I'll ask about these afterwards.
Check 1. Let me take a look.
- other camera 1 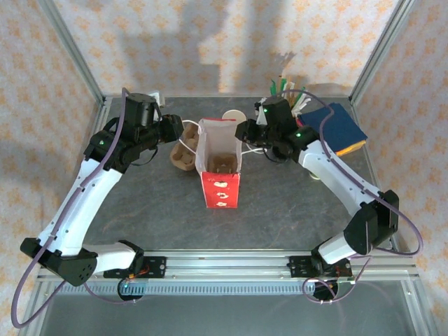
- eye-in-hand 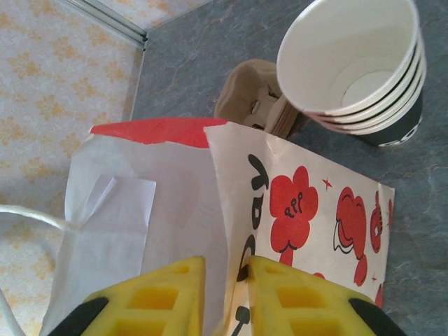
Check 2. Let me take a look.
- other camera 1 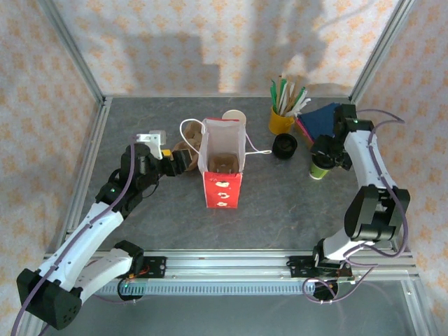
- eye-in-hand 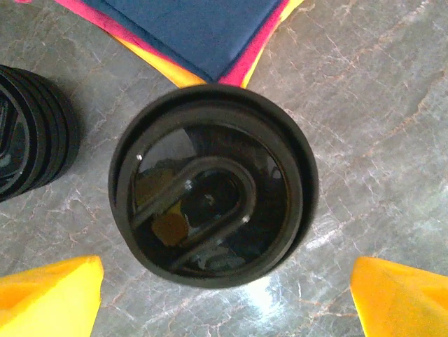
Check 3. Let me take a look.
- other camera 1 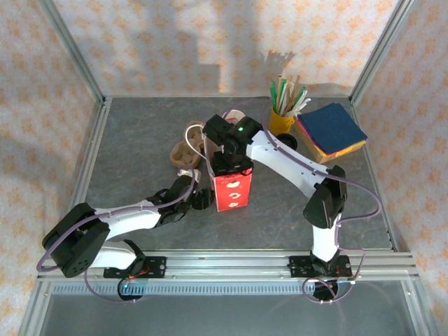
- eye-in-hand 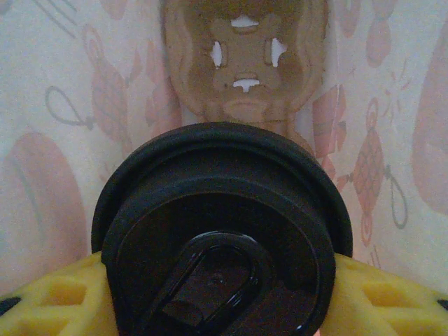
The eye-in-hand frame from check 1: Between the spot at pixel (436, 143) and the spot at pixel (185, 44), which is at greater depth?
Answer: The spot at pixel (185, 44)
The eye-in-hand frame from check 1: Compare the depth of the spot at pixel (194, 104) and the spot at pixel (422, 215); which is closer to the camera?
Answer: The spot at pixel (422, 215)
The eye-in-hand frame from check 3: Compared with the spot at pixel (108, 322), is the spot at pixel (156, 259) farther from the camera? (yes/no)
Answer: Yes
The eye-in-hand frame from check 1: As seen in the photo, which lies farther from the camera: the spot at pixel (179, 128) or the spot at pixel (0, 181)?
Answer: The spot at pixel (0, 181)
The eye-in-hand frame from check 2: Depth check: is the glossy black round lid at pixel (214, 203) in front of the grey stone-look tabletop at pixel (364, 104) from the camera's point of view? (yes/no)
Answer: Yes
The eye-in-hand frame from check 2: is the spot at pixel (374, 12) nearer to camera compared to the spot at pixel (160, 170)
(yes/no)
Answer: No
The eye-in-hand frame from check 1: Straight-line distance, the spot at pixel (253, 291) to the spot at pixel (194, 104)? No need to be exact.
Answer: Around 472 millimetres
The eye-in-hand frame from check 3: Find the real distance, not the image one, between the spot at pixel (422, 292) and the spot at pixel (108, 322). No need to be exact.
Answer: Around 72 millimetres
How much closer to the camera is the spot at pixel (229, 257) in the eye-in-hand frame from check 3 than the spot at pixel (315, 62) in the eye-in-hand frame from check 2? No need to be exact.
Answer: 129 millimetres
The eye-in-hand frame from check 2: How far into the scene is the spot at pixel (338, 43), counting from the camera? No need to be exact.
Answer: Around 202 millimetres
